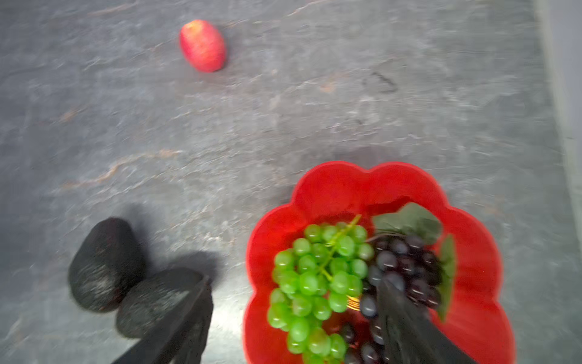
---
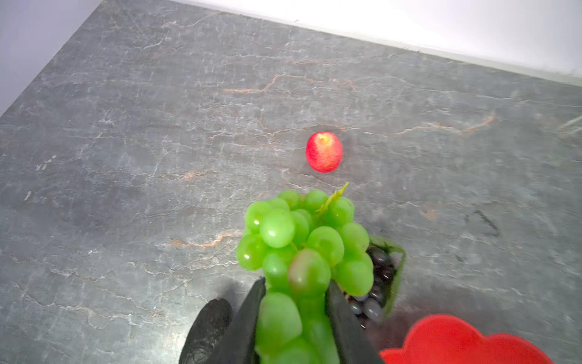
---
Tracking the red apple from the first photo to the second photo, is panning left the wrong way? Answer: Yes.
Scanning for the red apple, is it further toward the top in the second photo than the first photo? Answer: No.
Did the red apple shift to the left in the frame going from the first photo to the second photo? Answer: No.
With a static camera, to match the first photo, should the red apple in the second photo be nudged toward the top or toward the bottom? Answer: Toward the top.
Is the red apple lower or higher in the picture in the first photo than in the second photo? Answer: Higher.
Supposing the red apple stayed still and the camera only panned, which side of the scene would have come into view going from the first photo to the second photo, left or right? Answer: Left.
